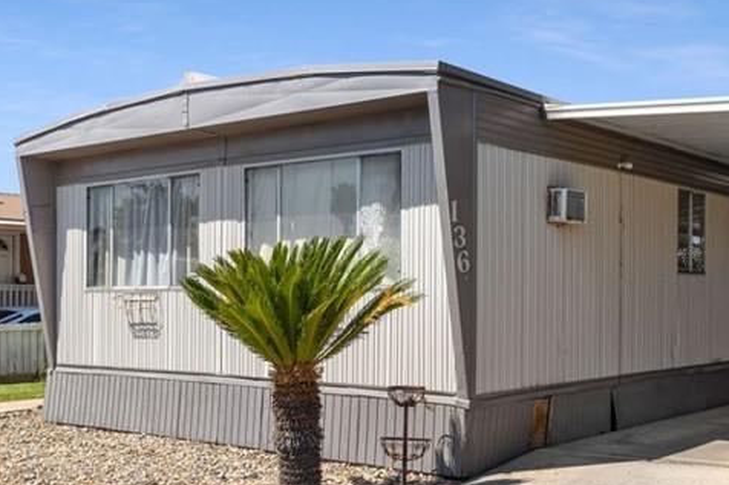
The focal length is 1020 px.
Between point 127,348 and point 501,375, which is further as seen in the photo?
point 127,348

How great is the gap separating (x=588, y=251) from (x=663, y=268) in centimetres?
170

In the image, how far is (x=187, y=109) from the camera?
36.4 feet

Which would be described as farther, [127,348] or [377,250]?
[127,348]

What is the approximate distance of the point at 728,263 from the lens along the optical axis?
43.5 feet

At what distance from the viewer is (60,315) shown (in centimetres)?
1345

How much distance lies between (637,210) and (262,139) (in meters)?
4.21

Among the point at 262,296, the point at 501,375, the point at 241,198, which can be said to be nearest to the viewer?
the point at 262,296

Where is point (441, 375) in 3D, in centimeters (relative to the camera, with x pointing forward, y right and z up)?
(917, 71, -121)

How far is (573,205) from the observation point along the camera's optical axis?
994cm

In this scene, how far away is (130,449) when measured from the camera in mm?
11222

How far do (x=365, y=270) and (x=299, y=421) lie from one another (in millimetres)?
1359

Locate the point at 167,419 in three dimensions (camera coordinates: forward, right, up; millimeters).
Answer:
(11846, -2274, -2067)

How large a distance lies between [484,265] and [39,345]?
14.3 m

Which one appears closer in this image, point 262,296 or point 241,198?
point 262,296

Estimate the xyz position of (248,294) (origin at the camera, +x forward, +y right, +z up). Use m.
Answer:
(7.86, -0.88, -0.40)

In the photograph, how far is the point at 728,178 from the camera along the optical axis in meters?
13.2

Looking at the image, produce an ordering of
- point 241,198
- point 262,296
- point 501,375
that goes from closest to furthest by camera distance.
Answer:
point 262,296, point 501,375, point 241,198

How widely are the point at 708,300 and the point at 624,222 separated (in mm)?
2507

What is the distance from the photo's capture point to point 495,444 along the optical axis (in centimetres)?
921

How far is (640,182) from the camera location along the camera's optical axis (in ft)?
37.2

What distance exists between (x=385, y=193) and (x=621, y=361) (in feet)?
11.1

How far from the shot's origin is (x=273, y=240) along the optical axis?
35.2ft
